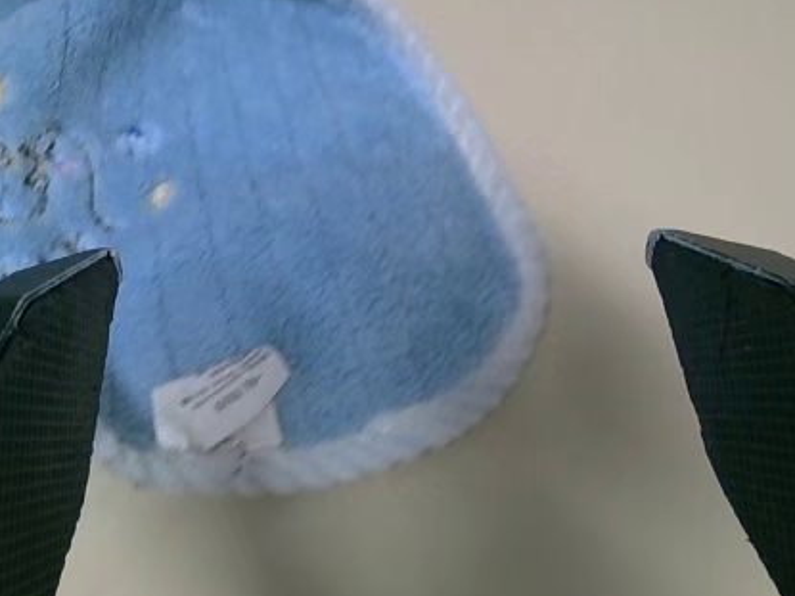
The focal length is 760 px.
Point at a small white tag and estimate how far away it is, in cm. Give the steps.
Pixel: (209, 409)
Edges: (153, 402), (272, 397)
Apparent size = sqrt((272 - 153)^2 + (402 - 397)^2) = 119 px
Real size: about 2.2 cm
Distance = focal length * real size / apparent size = 760 * 2.2 / 119 = 14.1 cm
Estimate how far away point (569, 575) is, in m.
0.128
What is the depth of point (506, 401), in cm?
14.8
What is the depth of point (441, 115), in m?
0.194
